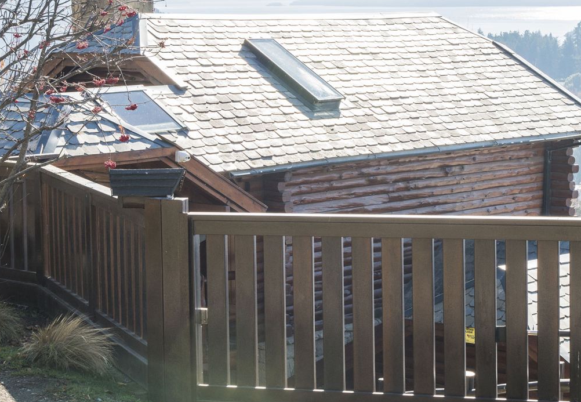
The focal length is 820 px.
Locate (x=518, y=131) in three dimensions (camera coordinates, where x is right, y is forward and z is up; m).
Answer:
(4.18, 14.88, 1.28)

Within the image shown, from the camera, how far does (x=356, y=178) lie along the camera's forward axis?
13572 mm

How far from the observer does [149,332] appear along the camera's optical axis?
448 cm

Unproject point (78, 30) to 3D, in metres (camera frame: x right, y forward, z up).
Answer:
(-1.69, 6.58, 1.36)

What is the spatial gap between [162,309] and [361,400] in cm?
115

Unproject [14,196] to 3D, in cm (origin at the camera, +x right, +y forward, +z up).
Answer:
(-218, 656, 4)

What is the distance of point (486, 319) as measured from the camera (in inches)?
161

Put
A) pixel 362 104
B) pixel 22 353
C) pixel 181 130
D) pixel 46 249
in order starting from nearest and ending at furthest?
pixel 22 353 → pixel 46 249 → pixel 181 130 → pixel 362 104

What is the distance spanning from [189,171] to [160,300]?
17.4 feet

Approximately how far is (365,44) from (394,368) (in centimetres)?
1354

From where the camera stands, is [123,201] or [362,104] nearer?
[123,201]

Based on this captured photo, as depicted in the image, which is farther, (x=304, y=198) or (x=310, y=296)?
(x=304, y=198)

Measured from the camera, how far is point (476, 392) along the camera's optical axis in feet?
13.5

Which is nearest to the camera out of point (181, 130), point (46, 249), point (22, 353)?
point (22, 353)

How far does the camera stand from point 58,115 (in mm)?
8817

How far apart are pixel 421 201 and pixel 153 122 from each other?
506 cm

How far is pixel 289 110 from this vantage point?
13.6 meters

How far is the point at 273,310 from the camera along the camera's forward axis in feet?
13.9

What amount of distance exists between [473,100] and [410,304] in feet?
17.3

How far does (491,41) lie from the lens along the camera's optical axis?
1859 centimetres

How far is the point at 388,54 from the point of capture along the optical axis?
54.9ft

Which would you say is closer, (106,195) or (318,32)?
(106,195)

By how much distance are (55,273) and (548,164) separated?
12.1 metres
